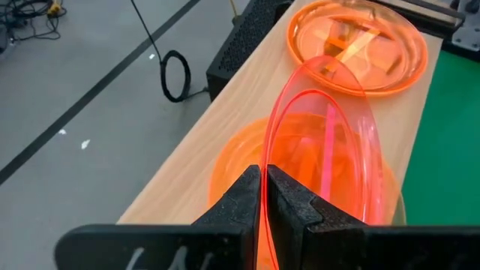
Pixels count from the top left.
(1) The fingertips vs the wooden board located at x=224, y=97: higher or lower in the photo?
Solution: lower
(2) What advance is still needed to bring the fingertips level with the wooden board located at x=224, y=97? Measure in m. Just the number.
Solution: 0.160
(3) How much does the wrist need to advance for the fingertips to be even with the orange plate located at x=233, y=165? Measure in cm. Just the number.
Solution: 9.5
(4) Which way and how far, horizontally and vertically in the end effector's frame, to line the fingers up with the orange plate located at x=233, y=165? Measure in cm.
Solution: left by 1.8 and down by 4.0
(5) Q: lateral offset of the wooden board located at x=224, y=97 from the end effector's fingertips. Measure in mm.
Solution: left by 29
